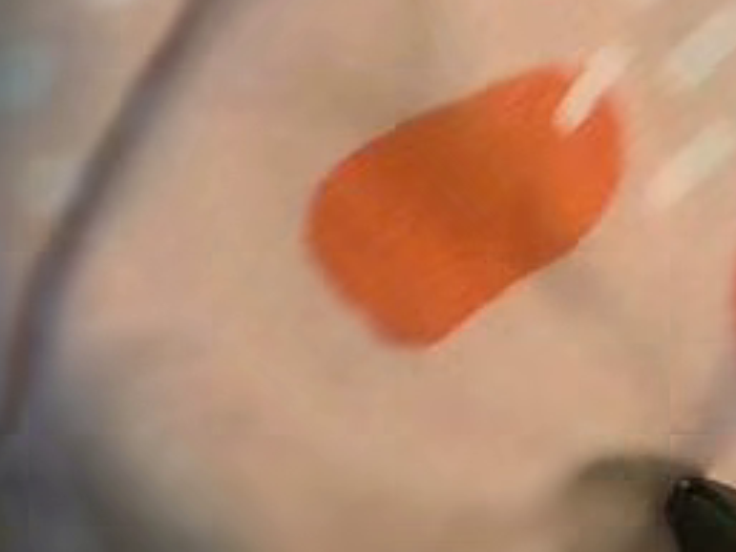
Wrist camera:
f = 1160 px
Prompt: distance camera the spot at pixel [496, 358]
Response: 4.3 in.

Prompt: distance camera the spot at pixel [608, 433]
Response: 4.3 in.

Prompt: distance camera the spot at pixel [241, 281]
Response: 4.0 in.

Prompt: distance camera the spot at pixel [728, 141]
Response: 4.3 in.

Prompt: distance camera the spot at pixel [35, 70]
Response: 3.8 in.

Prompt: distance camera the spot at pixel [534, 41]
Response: 3.8 in.

